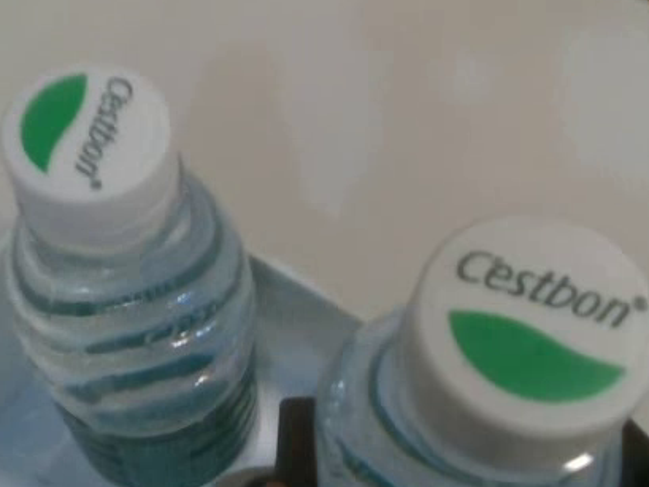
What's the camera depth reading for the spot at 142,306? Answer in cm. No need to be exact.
21 cm
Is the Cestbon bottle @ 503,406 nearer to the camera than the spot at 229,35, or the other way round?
the Cestbon bottle @ 503,406
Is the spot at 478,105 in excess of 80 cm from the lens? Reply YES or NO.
NO
